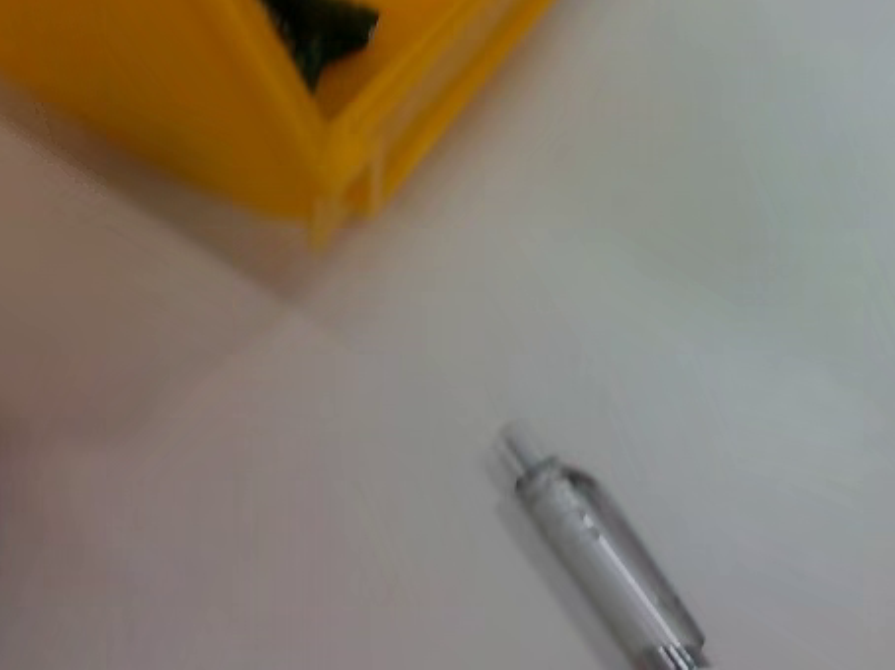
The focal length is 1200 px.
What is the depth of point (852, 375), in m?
0.29
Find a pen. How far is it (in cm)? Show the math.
Position in the image: (592, 536)
Edges: (571, 572), (632, 529)
Size in pixels = sqrt((632 - 571)^2 + (572 - 529)^2) = 75 px
Actual size ≈ 1.6 cm
Distance from the camera = focal length * actual size / size in pixels = 1200 * 1.6 / 75 = 25.6 cm
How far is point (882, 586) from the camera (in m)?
0.27
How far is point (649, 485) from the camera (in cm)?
26.8
